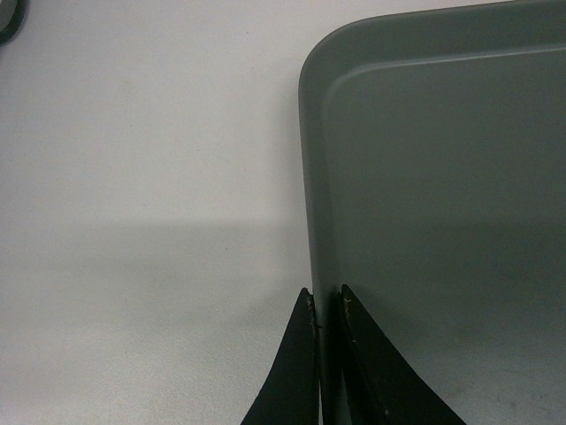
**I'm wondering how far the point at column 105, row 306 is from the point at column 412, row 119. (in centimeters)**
13 centimeters

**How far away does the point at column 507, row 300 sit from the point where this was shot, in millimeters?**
99 millimeters

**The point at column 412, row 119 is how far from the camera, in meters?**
0.13 meters

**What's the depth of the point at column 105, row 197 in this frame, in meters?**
0.14 meters

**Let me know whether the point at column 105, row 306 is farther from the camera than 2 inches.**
yes

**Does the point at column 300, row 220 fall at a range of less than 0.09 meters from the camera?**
no

